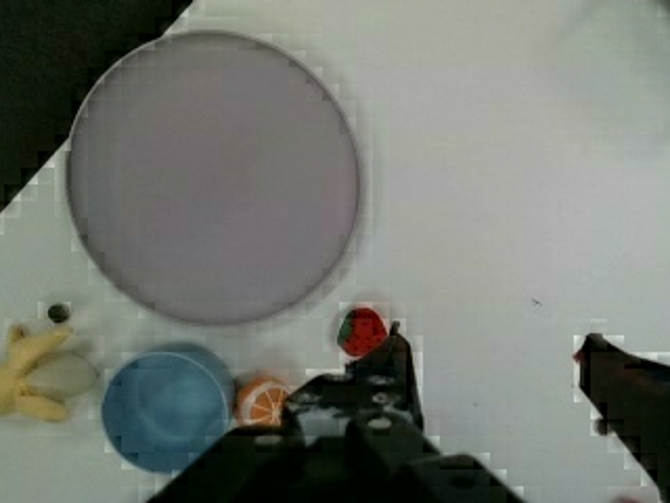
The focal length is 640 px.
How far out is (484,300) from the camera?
21.75 inches

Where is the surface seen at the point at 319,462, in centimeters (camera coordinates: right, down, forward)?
(-0.3, 3.5, 10.8)

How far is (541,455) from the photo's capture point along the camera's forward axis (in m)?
0.55

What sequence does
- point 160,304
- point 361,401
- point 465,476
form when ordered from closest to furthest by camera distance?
1. point 465,476
2. point 361,401
3. point 160,304

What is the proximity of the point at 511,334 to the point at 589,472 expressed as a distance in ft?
0.45

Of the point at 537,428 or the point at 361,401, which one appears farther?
the point at 537,428

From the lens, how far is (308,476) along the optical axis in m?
0.10

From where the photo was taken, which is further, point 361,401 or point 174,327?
point 174,327

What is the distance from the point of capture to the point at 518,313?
55.2 cm

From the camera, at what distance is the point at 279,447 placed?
0.10 metres

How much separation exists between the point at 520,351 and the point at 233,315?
247 mm

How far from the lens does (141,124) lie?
1.820 feet

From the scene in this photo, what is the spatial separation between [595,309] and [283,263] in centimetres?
27.2

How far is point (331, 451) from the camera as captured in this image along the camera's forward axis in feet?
0.36

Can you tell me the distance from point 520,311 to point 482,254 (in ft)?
0.19

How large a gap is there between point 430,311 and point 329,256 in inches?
3.88

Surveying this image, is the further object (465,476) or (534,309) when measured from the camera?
(534,309)

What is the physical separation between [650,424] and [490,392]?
42.4cm

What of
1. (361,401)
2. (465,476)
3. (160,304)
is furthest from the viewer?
(160,304)

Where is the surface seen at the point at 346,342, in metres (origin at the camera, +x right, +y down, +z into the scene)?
(0.010, 0.078, 0.552)

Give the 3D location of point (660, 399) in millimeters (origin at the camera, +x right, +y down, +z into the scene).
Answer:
(69, 31, 135)

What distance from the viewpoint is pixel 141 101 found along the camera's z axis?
1.817ft

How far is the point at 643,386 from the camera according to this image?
0.14 metres
